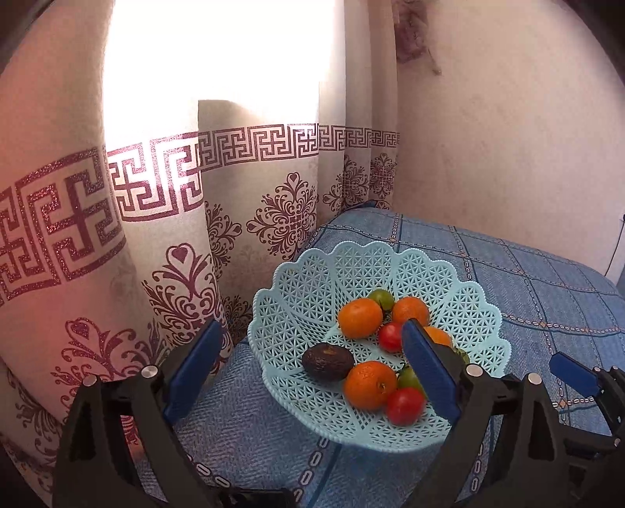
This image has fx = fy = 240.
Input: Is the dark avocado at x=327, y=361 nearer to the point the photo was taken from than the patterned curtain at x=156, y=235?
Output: No
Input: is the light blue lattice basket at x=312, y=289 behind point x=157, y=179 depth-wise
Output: Yes
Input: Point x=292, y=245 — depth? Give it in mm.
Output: 371mm
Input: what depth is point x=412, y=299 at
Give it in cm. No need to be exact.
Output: 21cm
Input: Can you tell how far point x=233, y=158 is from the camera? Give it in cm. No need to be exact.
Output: 29cm
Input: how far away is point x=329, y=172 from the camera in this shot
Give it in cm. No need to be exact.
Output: 44cm
